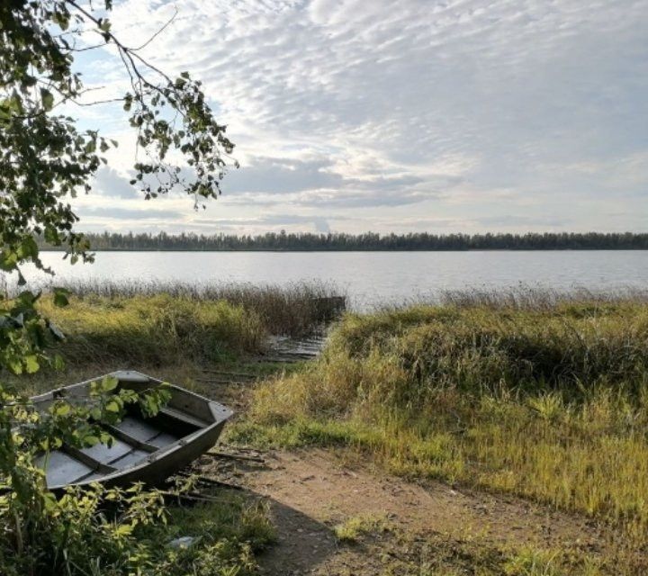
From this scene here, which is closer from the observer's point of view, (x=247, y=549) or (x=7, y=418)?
(x=7, y=418)

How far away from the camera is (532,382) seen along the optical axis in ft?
29.2

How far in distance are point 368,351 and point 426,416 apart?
2.83m

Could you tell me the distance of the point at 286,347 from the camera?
15.3m

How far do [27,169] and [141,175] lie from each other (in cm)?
109

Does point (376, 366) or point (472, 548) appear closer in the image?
point (472, 548)

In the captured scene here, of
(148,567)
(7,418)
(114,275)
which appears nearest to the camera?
(7,418)

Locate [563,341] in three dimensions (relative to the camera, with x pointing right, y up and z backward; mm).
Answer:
(3861, -862, -9414)

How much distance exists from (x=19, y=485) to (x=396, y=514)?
11.9ft

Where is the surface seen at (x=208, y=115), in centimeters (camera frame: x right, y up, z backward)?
(-58, 86, -291)

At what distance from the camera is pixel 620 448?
6.33m

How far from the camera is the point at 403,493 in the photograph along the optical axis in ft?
18.0

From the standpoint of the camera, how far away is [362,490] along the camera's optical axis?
18.2 ft

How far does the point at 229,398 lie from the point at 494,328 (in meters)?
4.56

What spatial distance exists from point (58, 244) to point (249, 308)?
14.8 metres

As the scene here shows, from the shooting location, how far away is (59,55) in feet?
6.40

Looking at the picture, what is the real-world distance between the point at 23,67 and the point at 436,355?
8.07 meters

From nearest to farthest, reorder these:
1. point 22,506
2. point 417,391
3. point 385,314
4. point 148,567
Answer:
point 22,506 < point 148,567 < point 417,391 < point 385,314

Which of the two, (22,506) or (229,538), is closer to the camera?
(22,506)

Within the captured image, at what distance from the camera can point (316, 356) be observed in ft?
42.8

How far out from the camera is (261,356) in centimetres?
1334

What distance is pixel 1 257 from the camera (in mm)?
1889

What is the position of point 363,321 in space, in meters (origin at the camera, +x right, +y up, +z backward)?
(0.80, -0.69, -11.93)
